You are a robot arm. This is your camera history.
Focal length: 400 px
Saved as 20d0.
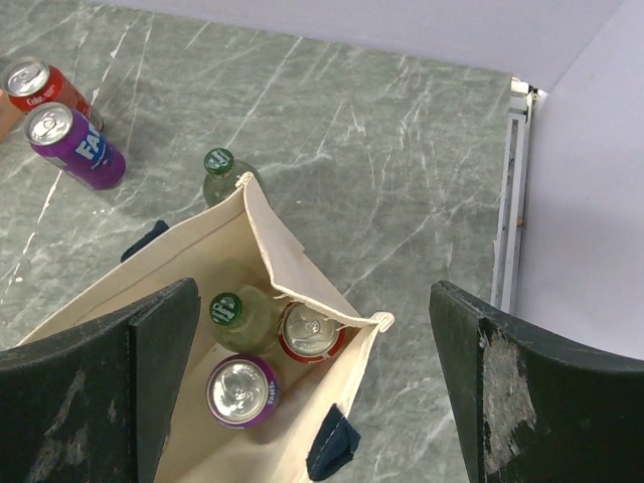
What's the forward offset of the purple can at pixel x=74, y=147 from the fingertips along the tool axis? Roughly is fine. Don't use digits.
twenty-eight centimetres
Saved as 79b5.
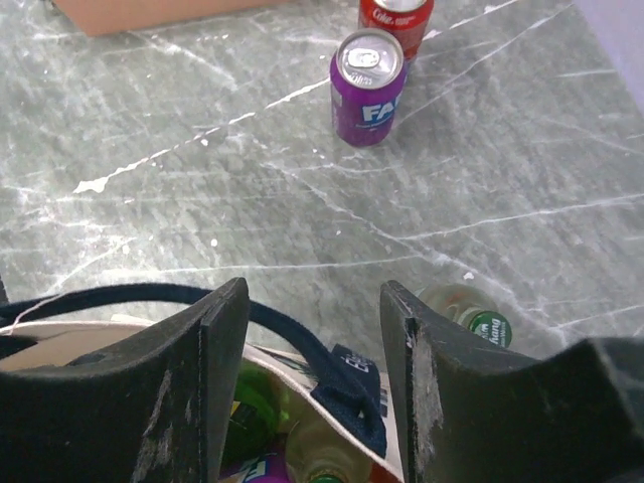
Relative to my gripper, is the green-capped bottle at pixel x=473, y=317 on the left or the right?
right
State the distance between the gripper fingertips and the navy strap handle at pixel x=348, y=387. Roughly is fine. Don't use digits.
six centimetres
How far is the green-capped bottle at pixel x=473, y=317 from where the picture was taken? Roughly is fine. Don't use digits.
twenty-four centimetres
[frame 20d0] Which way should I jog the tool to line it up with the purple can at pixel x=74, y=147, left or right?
left
